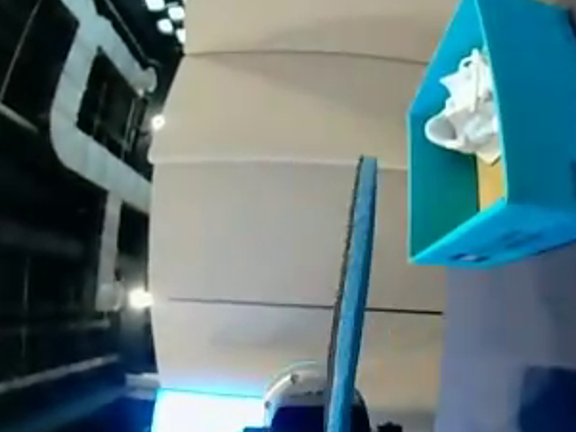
Q1. How far does pixel 400,402 lie from the point of view of this shot?
a: 3.73 m
b: 0.88 m
c: 7.66 m
d: 1.82 m
A1. d

Q2. How far into the scene is pixel 66,52, counting from the camera?
a: 6.82 m
b: 4.10 m
A2. b

Q3. Okay, pixel 404,360 versus pixel 83,234: which one's closer to the camera?
a: pixel 83,234
b: pixel 404,360
A3. b

Q4. Pixel 169,360 and pixel 85,373: which one is nearer to the camera?
a: pixel 85,373
b: pixel 169,360
A4. b

